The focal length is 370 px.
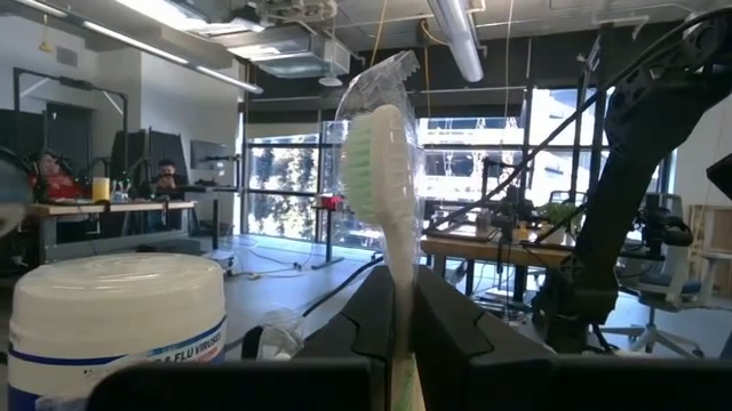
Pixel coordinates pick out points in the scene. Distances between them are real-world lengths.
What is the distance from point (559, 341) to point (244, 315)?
269.0cm

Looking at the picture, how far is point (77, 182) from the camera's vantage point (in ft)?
10.273

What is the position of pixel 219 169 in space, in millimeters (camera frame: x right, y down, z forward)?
(-1781, -475, 4413)

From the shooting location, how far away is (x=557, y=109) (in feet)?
12.916

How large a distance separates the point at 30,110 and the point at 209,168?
165.0cm

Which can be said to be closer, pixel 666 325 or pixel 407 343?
pixel 407 343

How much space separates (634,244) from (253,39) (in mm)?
4496

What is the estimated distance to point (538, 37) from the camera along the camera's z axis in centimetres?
412.9

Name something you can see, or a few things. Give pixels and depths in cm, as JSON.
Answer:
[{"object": "wrapped green toothbrush", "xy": [383, 206], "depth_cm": 8.9}]

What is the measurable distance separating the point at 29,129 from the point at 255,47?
8.214 feet

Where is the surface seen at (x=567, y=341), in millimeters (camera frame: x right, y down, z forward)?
(279, 186, 515)

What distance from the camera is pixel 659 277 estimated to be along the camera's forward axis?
2250 millimetres

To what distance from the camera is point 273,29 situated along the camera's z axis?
440.9cm

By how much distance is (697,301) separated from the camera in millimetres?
2175

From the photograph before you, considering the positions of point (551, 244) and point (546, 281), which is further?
point (551, 244)

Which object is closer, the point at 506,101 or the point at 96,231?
the point at 96,231

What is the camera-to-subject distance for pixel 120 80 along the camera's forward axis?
4349mm

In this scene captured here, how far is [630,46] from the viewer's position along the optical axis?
3.755 meters
